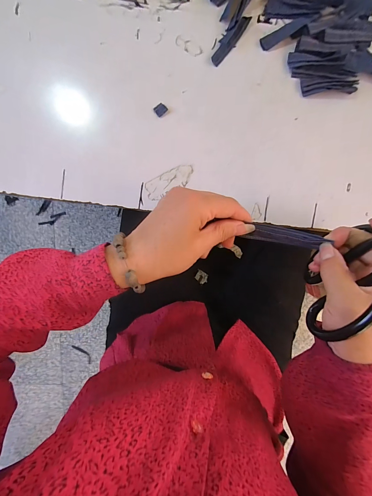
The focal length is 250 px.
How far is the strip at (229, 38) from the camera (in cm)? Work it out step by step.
Opposite edges: (250, 16), (213, 64)
True span ≈ 6.5 cm
Apparent span = √((250 − 213)² + (64 − 16)²) = 61 px
Depth = focal length × true span ÷ apparent span = 250 × 6.5 ÷ 61 = 26.6 cm
